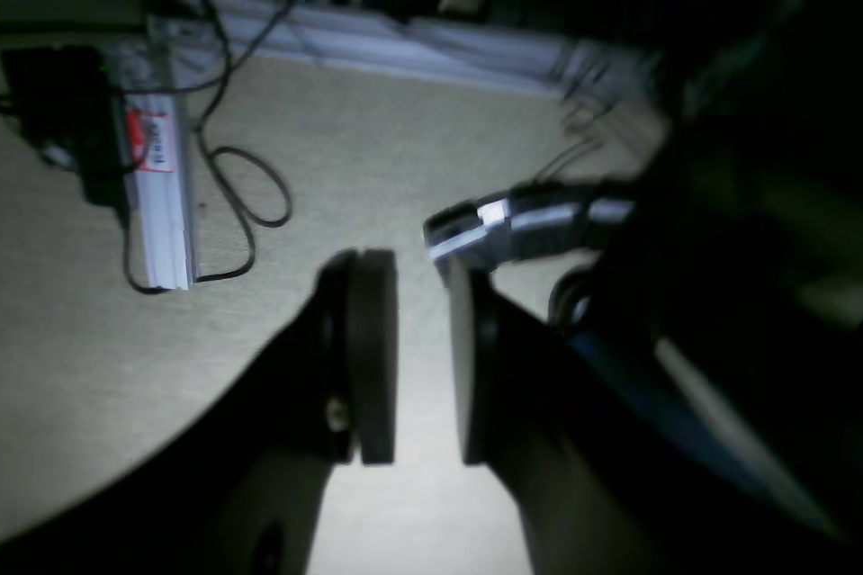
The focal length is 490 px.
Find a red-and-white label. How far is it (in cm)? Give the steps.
Pixel: (150, 129)
Edge pixels: (148, 114), (156, 171)
Span in the image = sqrt((156 - 148)^2 + (171 - 114)^2) = 58 px
Real span: about 7.5 cm
Depth = focal length * real span / span in the image = 490 * 7.5 / 58 = 63.4 cm
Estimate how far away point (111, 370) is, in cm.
93.0
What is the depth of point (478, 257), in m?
0.83
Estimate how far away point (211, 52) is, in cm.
65.0
